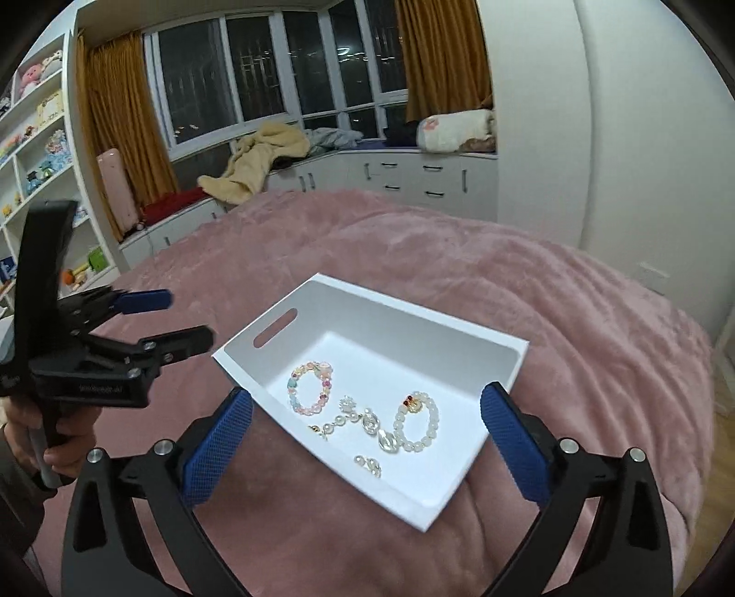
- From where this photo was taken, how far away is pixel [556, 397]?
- Estimated at 0.26 m.
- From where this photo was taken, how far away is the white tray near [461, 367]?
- The white tray near [461, 367] sits about 0.29 m away.
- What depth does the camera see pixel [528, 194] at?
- Somewhere near 0.92 m.
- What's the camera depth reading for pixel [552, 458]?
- Somewhere near 0.06 m.
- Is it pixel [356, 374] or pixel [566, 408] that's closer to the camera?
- It looks like pixel [566, 408] is nearer.
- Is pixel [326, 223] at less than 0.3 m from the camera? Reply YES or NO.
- NO.
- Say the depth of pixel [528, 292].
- Depth: 0.40 m.
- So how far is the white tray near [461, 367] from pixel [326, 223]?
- Just about 0.58 m.
